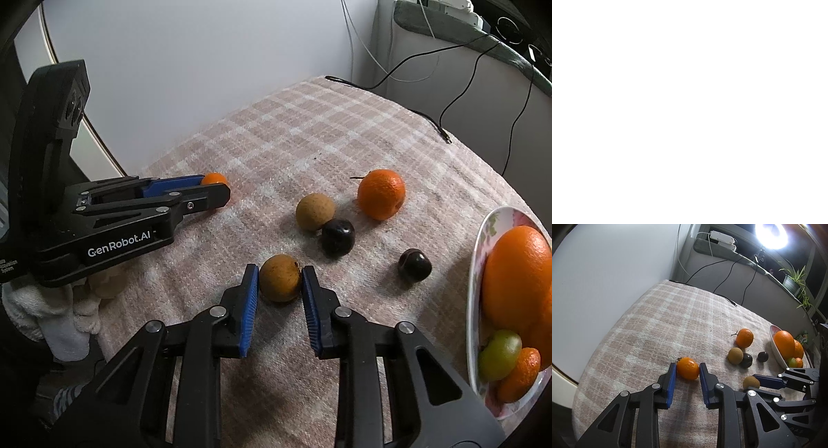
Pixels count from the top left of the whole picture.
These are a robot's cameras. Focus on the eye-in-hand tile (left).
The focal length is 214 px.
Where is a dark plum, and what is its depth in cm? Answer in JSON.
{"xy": [338, 237], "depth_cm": 12.9}
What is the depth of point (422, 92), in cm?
36.1
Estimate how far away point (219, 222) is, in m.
0.161
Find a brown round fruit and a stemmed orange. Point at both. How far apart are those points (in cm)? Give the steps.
Brown round fruit: pixel (280, 277), depth ≈ 11.0 cm
Stemmed orange: pixel (381, 194), depth ≈ 13.2 cm
Difference in the image plane ≈ 8.4 cm
Depth difference = 13.2 − 11.0 = 2.2 cm
Distance = √(difference in the image plane² + depth difference²) = √(8.4² + 2.2²) = 8.7 cm
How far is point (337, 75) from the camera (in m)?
0.373
